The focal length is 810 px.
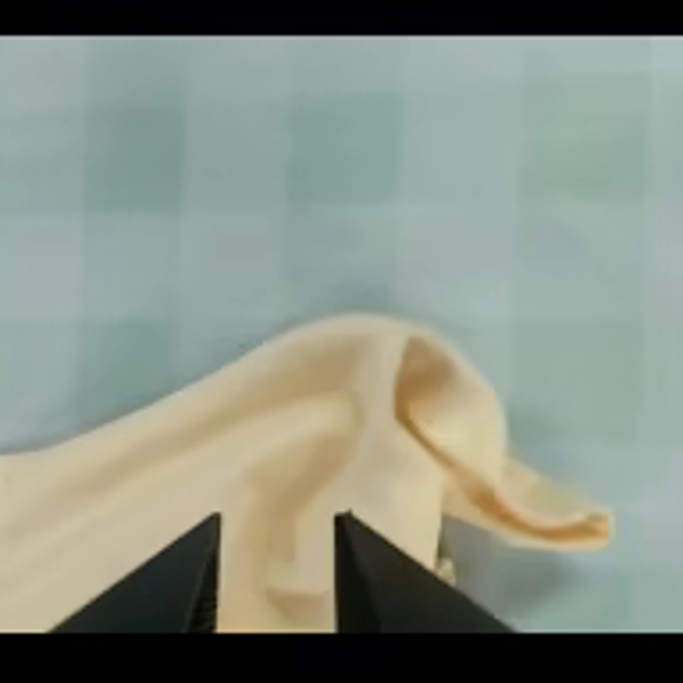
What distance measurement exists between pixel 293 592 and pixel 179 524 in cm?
4.6

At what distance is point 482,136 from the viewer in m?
0.281

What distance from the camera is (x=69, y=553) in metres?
0.284

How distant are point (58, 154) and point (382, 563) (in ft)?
0.707

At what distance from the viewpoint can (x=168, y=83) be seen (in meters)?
0.301

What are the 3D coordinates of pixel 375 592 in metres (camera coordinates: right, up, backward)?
(0.006, -0.047, -0.152)

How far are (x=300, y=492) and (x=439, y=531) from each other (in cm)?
4.7

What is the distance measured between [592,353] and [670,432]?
0.033 meters

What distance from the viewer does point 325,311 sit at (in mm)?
280

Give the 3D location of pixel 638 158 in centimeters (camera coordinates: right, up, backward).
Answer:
(9.4, 5.8, -27.2)

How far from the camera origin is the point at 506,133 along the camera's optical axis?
280mm

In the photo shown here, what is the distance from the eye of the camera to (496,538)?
0.263 meters

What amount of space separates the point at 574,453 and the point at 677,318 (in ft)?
0.171

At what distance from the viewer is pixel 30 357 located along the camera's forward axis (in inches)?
11.67

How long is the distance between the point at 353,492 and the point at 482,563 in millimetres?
46

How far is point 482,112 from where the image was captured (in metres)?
0.282

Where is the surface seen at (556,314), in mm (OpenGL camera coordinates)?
(69, 8, -269)

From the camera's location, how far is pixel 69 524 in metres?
0.284
